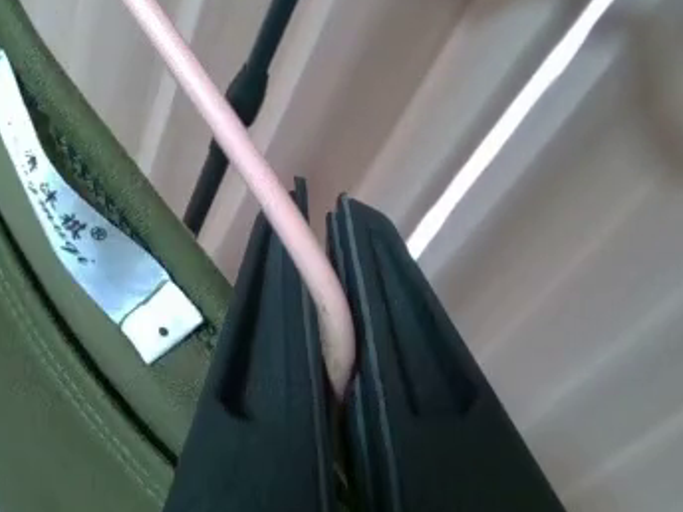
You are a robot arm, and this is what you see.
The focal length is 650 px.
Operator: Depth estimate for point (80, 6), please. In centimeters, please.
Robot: 89.1 centimeters.
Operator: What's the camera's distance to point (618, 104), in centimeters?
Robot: 52.7 centimeters.
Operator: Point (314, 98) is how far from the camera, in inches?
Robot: 28.0 inches.
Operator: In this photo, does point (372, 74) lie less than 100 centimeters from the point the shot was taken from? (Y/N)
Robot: Y.
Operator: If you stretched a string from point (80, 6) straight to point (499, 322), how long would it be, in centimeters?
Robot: 71.9 centimeters.
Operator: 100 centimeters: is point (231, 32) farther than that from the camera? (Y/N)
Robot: N.
